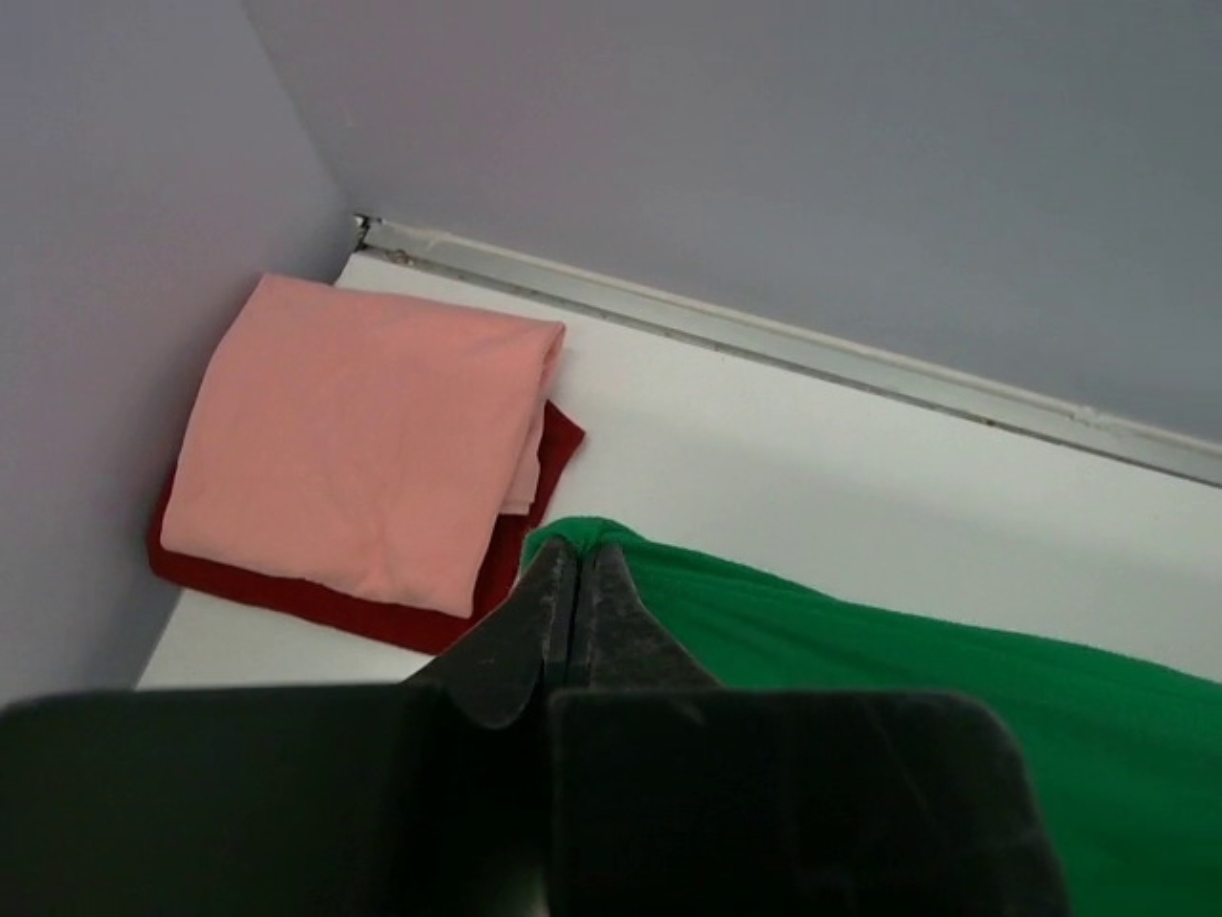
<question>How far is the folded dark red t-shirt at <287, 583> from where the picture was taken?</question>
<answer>about 49.0 centimeters</answer>
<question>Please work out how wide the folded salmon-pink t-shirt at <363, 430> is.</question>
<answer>about 22.6 centimeters</answer>
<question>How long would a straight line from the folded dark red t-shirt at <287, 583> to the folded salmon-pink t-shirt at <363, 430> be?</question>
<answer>about 11.3 centimeters</answer>
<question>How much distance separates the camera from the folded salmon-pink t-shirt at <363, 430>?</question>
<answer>about 49.1 centimeters</answer>
